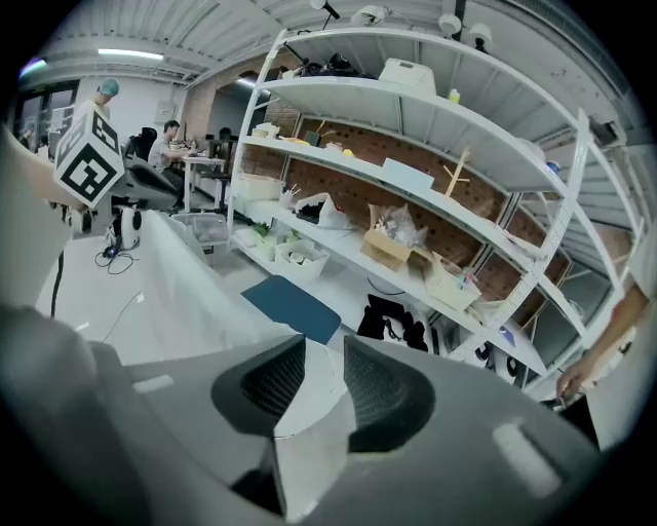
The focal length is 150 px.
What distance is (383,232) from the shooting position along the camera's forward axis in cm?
81.0

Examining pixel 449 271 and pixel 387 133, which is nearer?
pixel 449 271

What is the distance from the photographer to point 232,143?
136.3cm

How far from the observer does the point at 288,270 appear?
1033 mm

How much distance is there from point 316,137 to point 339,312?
3.786 ft

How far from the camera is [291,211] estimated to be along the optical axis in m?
1.02

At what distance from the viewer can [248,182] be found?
0.88 m

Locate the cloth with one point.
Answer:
(307, 411)

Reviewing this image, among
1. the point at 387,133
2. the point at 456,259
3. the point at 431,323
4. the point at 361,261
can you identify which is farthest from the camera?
the point at 431,323

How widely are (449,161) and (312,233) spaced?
1184 mm

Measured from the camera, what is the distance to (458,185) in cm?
91.1

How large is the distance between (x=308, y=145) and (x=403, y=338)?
134.8 cm

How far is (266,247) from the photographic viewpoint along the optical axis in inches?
46.64

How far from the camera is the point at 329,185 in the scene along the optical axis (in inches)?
54.79

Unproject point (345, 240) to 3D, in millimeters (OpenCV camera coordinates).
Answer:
(116, -114, 891)

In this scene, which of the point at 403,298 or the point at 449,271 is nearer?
the point at 449,271

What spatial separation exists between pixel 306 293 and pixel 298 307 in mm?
101

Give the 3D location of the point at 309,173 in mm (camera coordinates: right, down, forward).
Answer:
(-159, -876, 1430)
